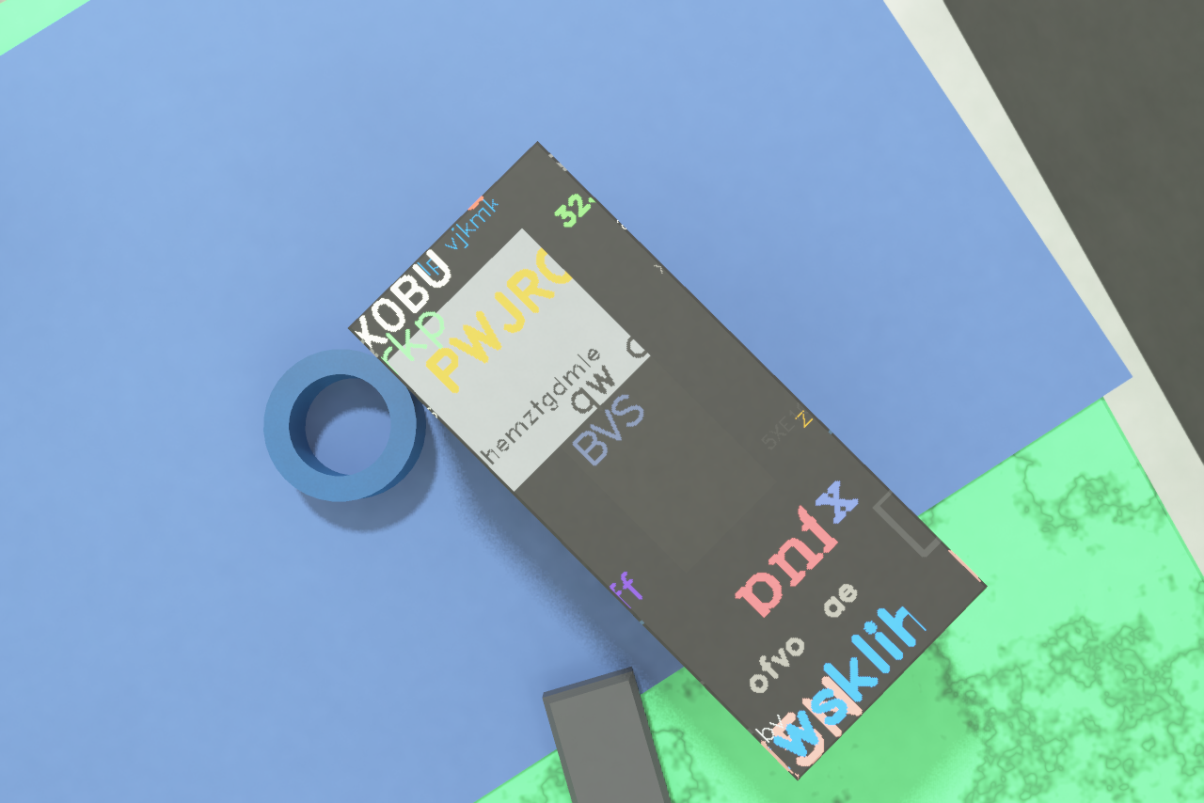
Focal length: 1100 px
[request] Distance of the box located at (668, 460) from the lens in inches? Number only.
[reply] 10.6
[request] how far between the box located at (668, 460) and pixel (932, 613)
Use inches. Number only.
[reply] 2.9
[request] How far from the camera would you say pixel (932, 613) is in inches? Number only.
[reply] 10.6
